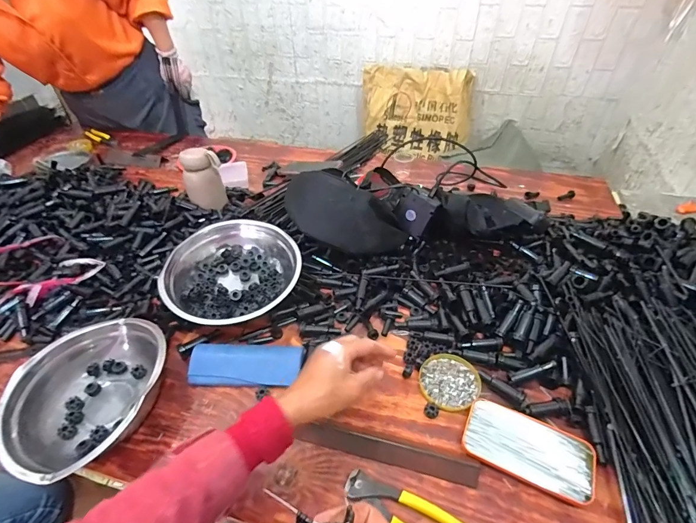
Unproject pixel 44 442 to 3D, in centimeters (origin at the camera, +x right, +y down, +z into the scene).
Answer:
(-39.3, 23.4, 46.5)

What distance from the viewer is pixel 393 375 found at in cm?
53.2

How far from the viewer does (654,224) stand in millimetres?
724

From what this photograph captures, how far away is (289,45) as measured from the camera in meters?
1.732

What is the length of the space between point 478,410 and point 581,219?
540 mm

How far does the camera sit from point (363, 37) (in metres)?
1.638

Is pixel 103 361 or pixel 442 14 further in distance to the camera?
pixel 442 14

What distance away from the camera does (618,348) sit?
50.8cm

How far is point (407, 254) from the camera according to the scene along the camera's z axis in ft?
2.324

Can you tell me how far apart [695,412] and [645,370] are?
6.5 centimetres

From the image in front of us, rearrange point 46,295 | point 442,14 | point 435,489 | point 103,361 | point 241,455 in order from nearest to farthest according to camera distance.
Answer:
point 241,455 < point 435,489 < point 103,361 < point 46,295 < point 442,14

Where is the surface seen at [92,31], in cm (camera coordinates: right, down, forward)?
(-72.5, -65.0, 104.4)

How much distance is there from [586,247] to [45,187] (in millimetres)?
1209

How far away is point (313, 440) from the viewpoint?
0.462m

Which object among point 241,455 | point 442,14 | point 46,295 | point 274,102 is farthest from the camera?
point 274,102

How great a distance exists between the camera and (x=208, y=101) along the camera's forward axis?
205.8 centimetres

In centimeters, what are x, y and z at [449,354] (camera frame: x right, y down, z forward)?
(15.4, 14.1, 54.7)

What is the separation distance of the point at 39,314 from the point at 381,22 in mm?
1626

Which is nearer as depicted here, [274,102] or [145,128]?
[145,128]

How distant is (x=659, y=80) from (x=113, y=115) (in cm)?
181.0

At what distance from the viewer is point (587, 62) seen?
1.471m

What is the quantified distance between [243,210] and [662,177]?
1.217 metres
